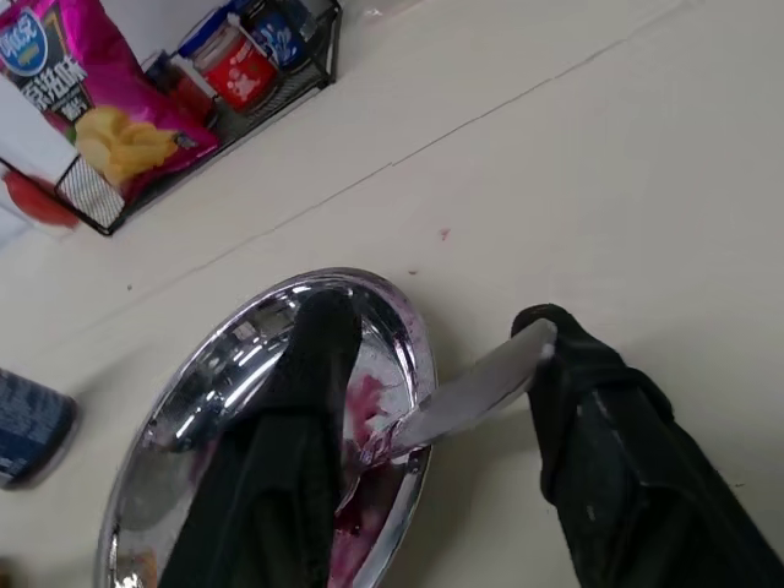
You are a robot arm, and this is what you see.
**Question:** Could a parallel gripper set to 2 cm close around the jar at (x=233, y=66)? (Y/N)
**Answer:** N

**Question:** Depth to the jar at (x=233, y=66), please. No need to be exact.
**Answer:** about 43 cm

